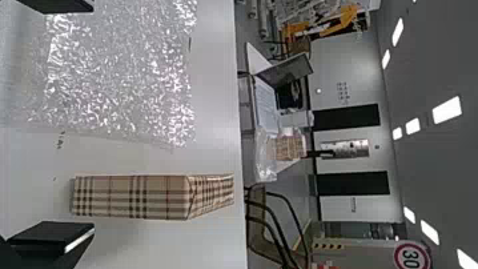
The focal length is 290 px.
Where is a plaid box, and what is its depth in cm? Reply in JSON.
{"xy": [132, 197], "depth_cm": 21.4}
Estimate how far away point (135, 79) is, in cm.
31.4
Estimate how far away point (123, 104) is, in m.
0.296
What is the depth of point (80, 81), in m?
0.249
